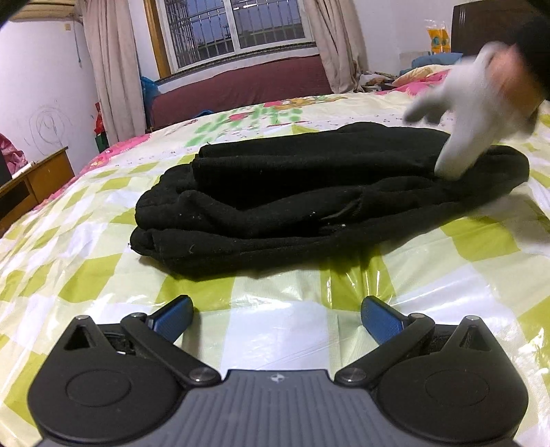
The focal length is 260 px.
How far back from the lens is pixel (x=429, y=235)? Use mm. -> The camera sees pixel (x=429, y=235) at a depth of 159 mm.
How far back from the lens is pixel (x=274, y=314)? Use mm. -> The camera sees pixel (x=274, y=314) at a depth of 141 mm.
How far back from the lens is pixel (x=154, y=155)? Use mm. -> The camera sees pixel (x=154, y=155) at a depth of 534 mm.
